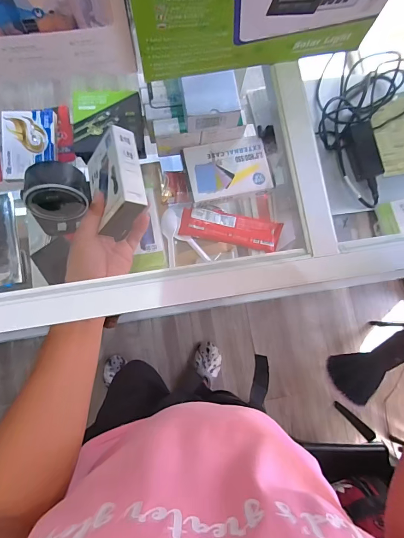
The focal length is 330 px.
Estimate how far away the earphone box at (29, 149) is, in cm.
57.8
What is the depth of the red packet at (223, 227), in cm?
58.3
